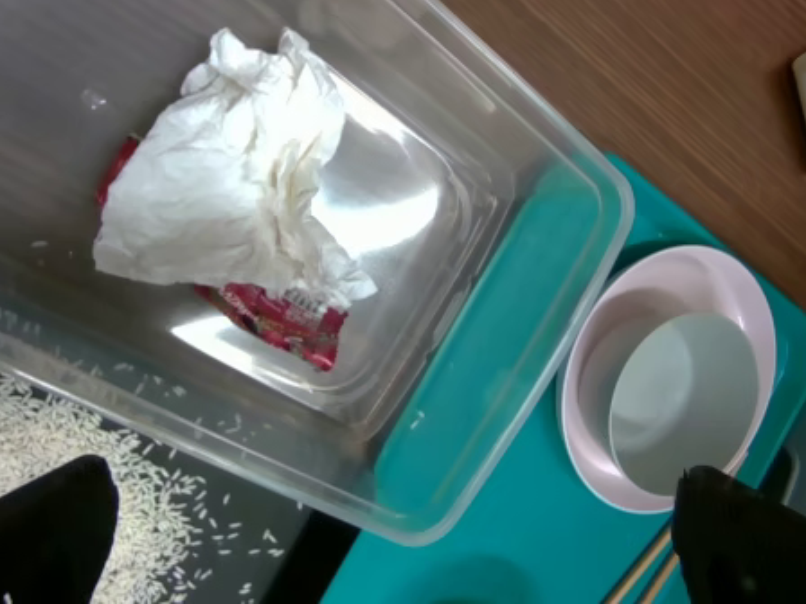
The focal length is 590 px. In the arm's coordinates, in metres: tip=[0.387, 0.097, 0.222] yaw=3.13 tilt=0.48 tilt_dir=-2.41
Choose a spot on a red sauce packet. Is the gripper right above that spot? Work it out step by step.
Red sauce packet: pixel (297, 324)
Going straight down, the gripper lands at: (249, 299)
Error right in the picture ≈ 0.023 m
Error up in the picture ≈ -0.013 m
Picture right, in the arm's axes = (cos(yaw), sin(yaw)) = (cos(3.13), sin(3.13)) = (-1.000, 0.012)
Picture up, in the arm's axes = (-sin(yaw), cos(yaw)) = (-0.012, -1.000)
Move = error right · picture right + error up · picture up = 0.023 · (-1.000, 0.012) + (-0.013) · (-0.012, -1.000) = (-0.023, 0.013) m
Target = tip + move = (0.387, 0.097) + (-0.023, 0.013) = (0.364, 0.110) m
Distance to move = √((-0.023)² + 0.013²) = 0.026 m
Lined up (within 0.02 m)? 0.026 ≥ 0.02, so no
